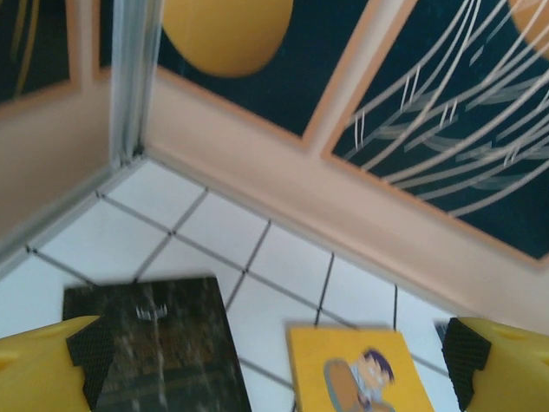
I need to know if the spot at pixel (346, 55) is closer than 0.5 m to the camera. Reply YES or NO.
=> YES
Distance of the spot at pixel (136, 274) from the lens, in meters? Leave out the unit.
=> 0.360
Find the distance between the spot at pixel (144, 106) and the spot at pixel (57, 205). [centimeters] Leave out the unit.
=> 17.3
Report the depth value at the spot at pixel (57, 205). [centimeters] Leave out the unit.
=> 38.5
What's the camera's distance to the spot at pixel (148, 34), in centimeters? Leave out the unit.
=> 40.3
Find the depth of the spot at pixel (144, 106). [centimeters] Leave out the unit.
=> 46.8
